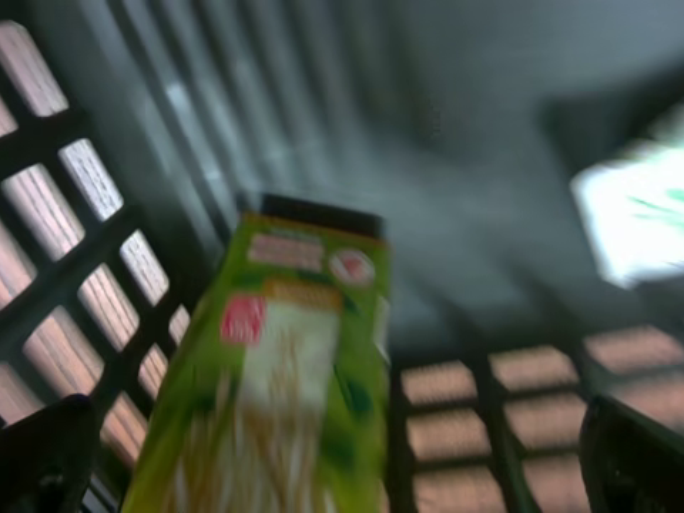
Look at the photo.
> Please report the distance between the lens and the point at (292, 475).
11.5 cm
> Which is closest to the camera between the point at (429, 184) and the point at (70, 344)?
the point at (70, 344)
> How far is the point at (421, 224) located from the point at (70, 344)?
12.1 cm
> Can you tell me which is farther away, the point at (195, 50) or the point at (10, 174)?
the point at (195, 50)
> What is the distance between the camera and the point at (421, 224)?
17.4 cm
